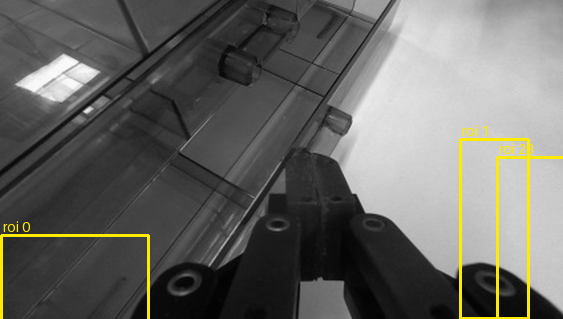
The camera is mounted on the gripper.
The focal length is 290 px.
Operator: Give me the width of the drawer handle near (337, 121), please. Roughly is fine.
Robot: 1 cm
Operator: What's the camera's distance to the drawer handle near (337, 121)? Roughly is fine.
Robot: 12 cm
